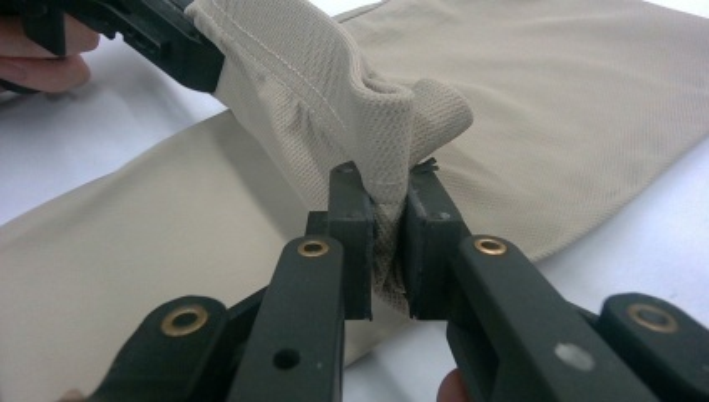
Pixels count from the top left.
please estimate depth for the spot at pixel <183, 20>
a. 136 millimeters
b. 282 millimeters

a. 136 millimeters

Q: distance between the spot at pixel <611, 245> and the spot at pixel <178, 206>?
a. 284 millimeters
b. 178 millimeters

b. 178 millimeters

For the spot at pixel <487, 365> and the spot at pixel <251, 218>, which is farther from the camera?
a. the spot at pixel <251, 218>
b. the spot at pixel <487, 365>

a. the spot at pixel <251, 218>

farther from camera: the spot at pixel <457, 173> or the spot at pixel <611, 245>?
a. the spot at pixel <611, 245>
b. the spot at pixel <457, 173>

b. the spot at pixel <457, 173>

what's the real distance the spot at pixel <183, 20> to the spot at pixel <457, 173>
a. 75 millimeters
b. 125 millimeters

b. 125 millimeters

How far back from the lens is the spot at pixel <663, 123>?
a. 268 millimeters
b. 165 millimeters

b. 165 millimeters

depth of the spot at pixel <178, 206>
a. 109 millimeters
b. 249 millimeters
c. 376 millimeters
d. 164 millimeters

d. 164 millimeters

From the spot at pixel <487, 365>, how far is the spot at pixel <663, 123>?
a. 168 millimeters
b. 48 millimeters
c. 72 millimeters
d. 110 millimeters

a. 168 millimeters

